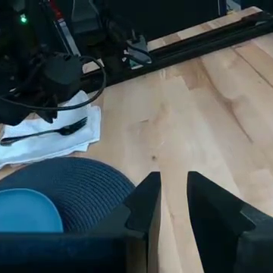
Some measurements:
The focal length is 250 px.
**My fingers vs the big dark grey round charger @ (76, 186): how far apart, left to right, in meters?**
0.121 left

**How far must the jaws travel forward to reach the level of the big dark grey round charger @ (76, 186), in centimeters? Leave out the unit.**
22.5

